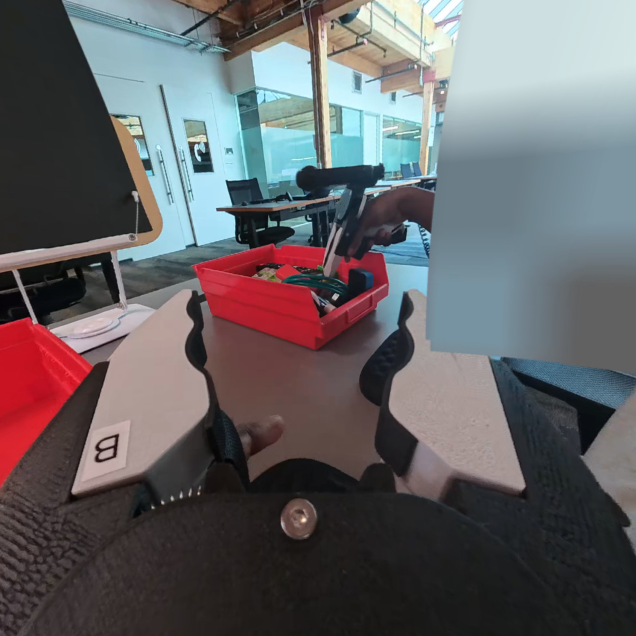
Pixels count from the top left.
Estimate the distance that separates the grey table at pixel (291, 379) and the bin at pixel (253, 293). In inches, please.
That's roughly 6.2 in.
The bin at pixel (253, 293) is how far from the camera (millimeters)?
Maybe 468 mm.
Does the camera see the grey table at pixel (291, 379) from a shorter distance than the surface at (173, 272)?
yes
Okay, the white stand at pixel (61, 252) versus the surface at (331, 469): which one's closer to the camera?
The surface at (331, 469), I think.
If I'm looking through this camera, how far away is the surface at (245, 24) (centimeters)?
That's 450.5 cm.
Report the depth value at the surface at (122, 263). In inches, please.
Roughly 169.8 in.
